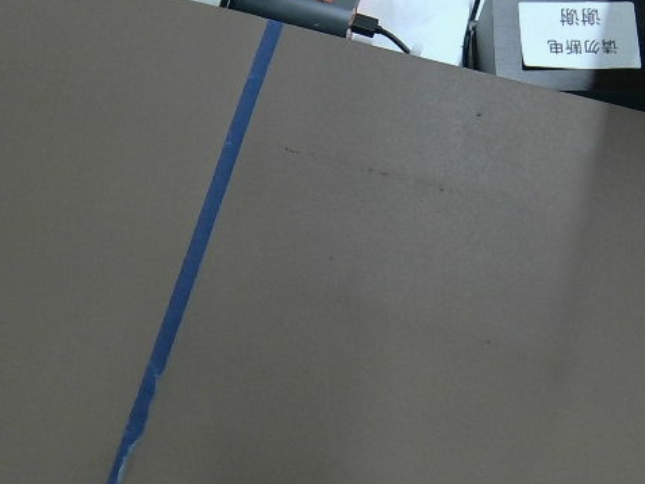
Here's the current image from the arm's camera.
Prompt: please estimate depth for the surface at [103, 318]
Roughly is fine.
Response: 358 millimeters

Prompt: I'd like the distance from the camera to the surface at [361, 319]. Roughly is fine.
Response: 352 millimeters

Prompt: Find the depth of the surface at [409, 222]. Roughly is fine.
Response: 364 millimeters

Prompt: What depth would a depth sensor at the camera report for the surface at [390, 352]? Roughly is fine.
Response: 348 millimeters

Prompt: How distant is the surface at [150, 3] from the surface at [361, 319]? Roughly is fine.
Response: 238 millimeters

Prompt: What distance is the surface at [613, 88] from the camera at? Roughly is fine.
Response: 412 millimeters

